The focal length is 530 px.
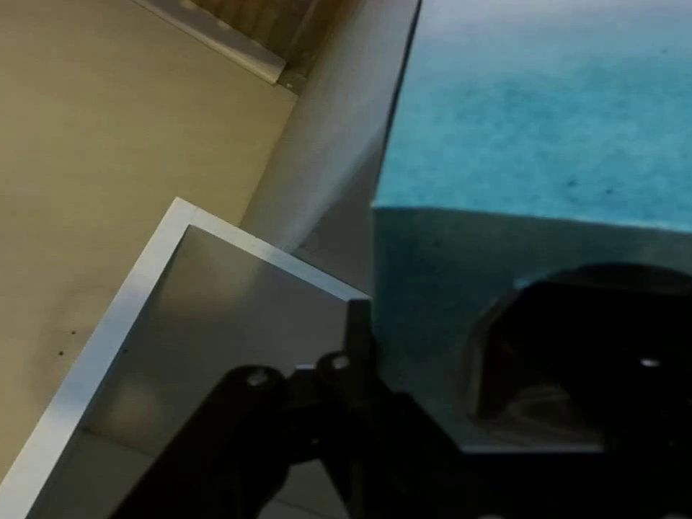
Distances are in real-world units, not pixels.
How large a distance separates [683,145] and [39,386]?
0.61 meters

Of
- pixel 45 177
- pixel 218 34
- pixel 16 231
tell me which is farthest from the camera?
pixel 218 34

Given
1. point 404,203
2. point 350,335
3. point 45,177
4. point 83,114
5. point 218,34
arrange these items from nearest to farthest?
1. point 404,203
2. point 350,335
3. point 45,177
4. point 83,114
5. point 218,34

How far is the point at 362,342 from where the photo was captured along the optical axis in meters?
0.14

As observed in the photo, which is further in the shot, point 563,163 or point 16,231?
point 16,231

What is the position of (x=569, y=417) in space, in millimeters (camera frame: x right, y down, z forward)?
(62, 44, 144)

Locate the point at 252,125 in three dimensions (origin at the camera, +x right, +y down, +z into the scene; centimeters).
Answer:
(-16.9, -24.3, 97.1)

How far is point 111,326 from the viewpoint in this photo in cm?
25.6

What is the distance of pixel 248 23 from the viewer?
108.2cm

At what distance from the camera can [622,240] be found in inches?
4.38

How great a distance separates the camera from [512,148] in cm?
12.5

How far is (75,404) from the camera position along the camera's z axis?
233 millimetres

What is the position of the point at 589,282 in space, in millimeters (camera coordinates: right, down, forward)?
(55, 5, 118)

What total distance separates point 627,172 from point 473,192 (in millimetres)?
36

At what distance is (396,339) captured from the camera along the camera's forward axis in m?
0.14

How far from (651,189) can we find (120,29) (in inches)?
40.62

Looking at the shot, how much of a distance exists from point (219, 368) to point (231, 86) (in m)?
0.76

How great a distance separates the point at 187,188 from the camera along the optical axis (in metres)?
0.81

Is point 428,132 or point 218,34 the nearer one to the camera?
point 428,132

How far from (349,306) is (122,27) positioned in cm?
98.4

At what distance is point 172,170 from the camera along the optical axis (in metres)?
0.82

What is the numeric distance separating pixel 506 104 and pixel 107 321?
208 millimetres

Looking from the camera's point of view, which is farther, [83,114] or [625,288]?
[83,114]
